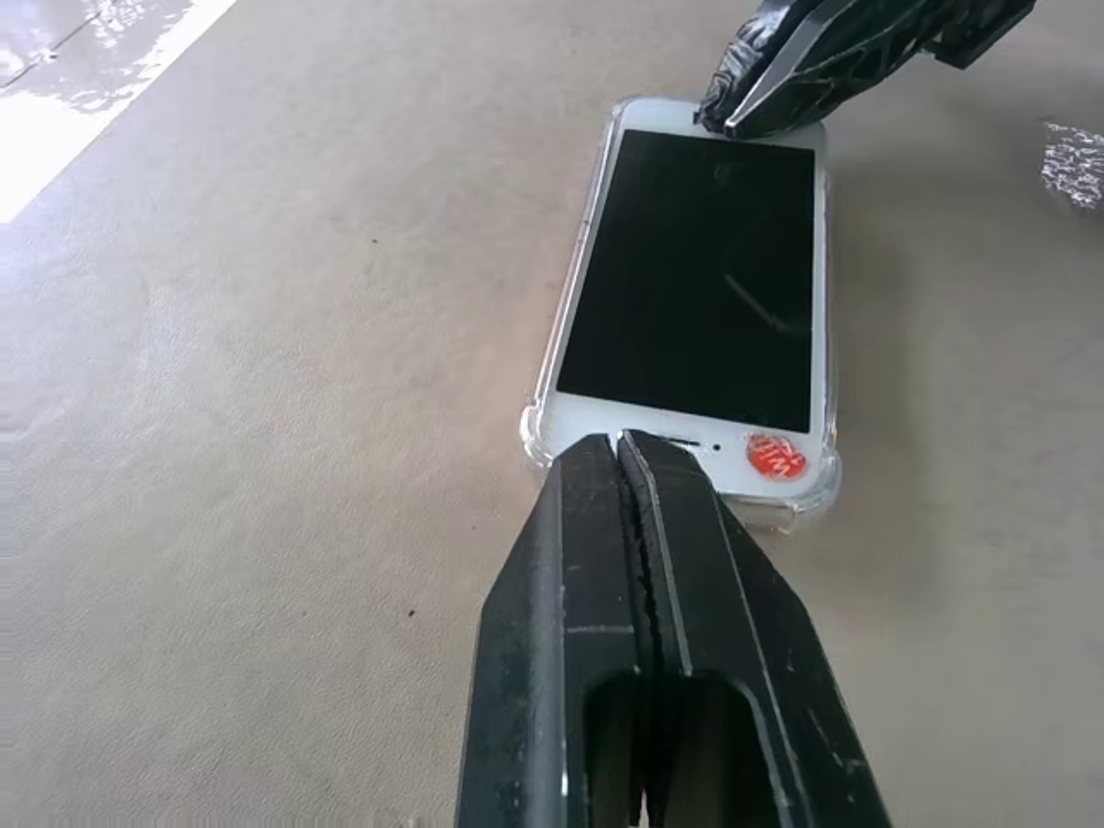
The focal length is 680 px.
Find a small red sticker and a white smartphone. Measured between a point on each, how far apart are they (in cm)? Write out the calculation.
Small red sticker: pixel (771, 456), depth ≈ 13.5 cm
White smartphone: pixel (687, 340), depth ≈ 15.1 cm
Offset across the image ≈ 2.8 cm
Depth offset = 15.1 − 13.5 = 1.6 cm
Total distance = √(offset across the image² + depth offset²) = √(2.8² + 1.6²) = 3.2 cm
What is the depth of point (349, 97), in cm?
22.3
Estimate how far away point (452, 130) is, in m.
0.215
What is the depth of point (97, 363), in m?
0.160
